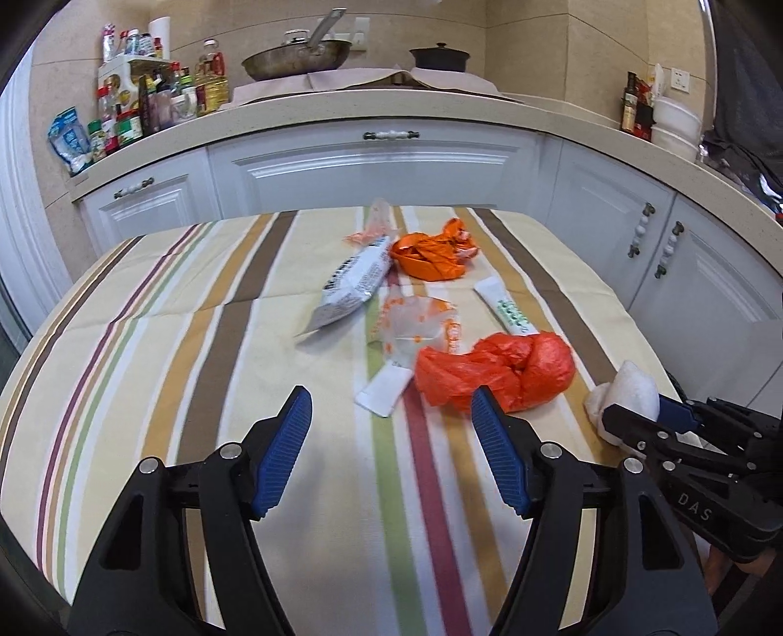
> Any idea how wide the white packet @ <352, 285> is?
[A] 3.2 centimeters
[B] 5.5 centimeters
A
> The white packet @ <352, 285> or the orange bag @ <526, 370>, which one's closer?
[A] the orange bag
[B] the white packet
A
